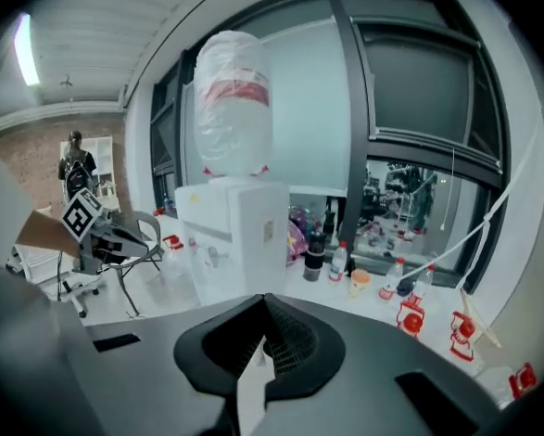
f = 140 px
Is the dispenser at (239, 241) or is the surface at (356, 116) the farther one from the camera?
=> the surface at (356, 116)
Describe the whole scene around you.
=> You are looking into a bright room with a brick wall on the left and large dark-framed windows ahead. A white water dispenser with a big plastic-wrapped bottle on top stands near the windows, with small bottles and red items on the white surface to its right. On the left there are a chair and a black-and-white marker, and your gripper is at the bottom of the view.
Checking: how far is the dispenser at (239, 241) from the surface at (242, 243)? Measure in metres.
=> 0.008 m
At what distance from the camera does the surface at (242, 243) appear? Measure in metres.
=> 0.312 m
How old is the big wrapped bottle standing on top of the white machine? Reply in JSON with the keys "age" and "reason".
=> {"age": null, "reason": "The photo can't show how old the bottle is."}
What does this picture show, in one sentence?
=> It shows a wide-angle view past your dark gripper of a white water dispenser by large windows, with bottles and red items beside it.
